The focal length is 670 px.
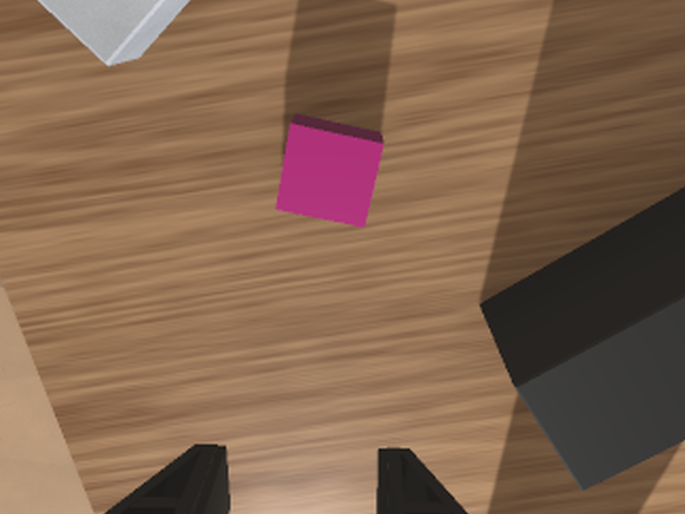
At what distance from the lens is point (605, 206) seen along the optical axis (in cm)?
25.5

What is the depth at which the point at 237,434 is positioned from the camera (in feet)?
0.962

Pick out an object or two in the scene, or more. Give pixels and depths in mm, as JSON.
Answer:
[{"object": "block", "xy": [328, 170], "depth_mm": 229}]

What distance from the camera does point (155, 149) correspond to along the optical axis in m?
0.249

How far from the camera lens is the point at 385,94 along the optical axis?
0.241m

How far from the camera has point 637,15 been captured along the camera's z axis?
0.231 m

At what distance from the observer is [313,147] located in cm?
22.7

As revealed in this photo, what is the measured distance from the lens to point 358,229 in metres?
0.259
